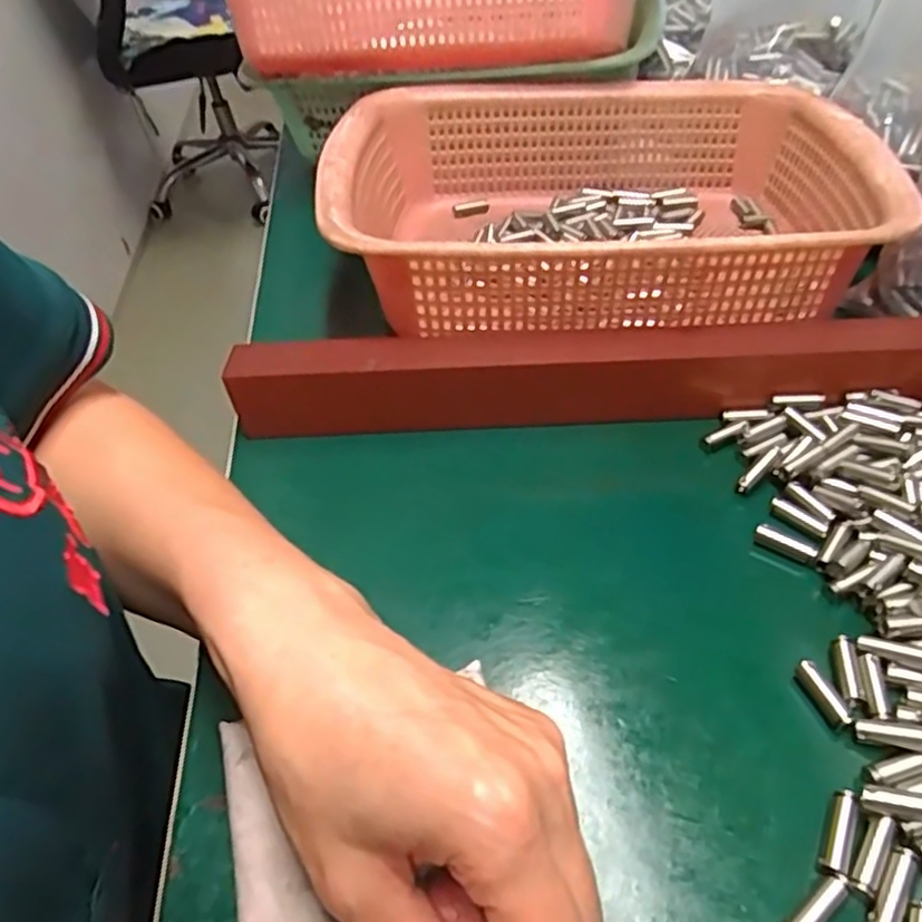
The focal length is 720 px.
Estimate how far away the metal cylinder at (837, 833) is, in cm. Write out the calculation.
Edges: (849, 790), (832, 875)
Actual span ≈ 2.6 cm
Apparent span = √((849 - 832)² + (875 - 790)²) = 87 px
Depth = focal length × actual span / apparent span = 720 × 2.6 / 87 = 21.5 cm
